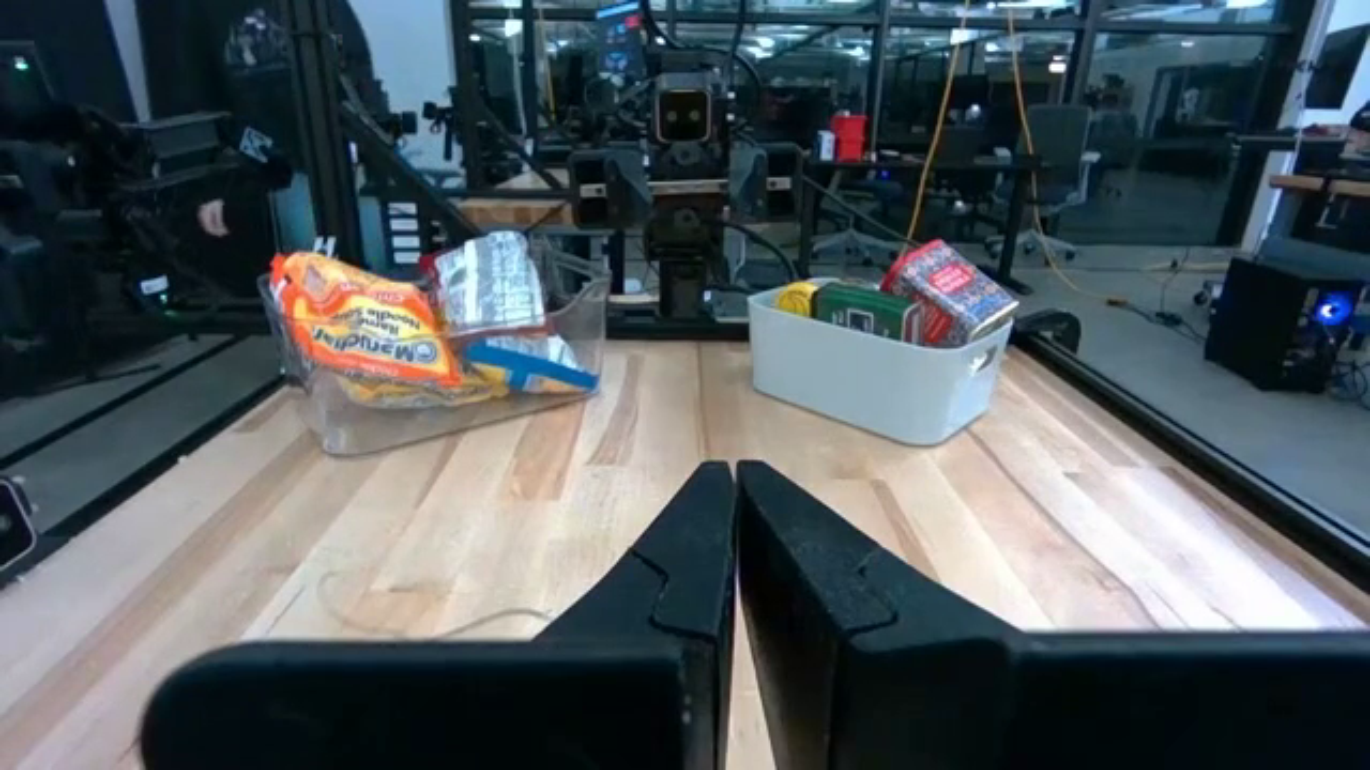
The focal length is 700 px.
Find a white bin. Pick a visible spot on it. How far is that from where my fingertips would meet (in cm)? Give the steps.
Where the fingertips would meet: at (751, 501), depth ≈ 10.9 cm
White bin: at (910, 392), depth ≈ 51.6 cm
Ahead = object depth - fingertip depth = 51.6 - 10.9 = 40.7 cm
Right of the fingertips ≈ 15.8 cm
Down from the fingertips ≈ -1.1 cm
Total distance = √(ahead² + right² + down²) = √(40.7² + 15.8² + (-1.1)²) = 43.7 cm
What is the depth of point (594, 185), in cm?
57.5
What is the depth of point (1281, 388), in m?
2.861
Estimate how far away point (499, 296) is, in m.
0.576
